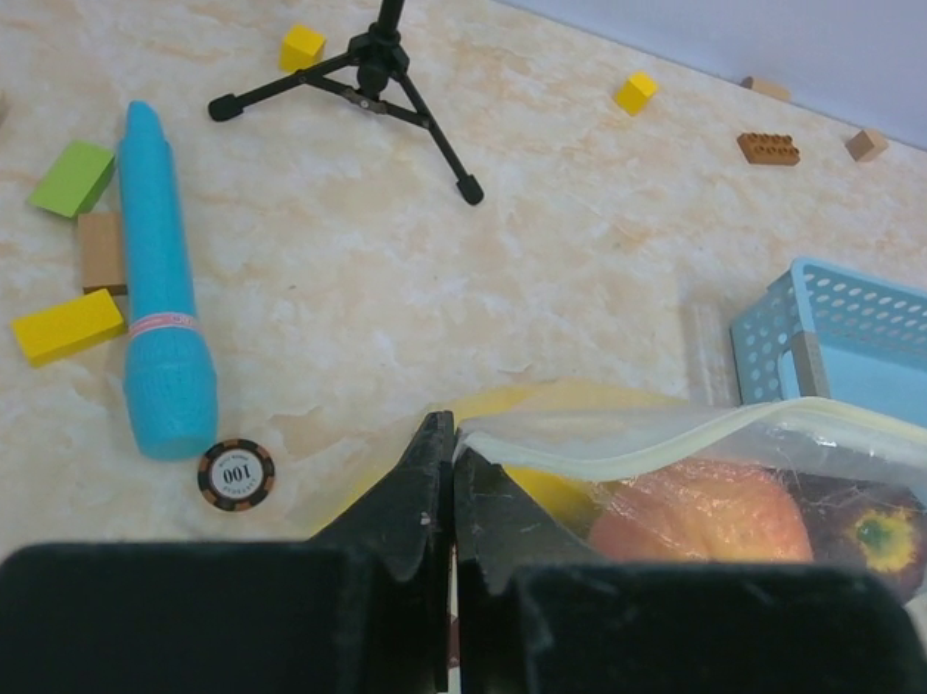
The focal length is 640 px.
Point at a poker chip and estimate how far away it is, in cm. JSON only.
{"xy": [236, 476], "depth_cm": 34.2}
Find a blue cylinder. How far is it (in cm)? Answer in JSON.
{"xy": [159, 293], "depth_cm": 33.9}
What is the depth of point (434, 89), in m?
0.530
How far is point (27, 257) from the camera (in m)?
0.361
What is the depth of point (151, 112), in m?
0.403
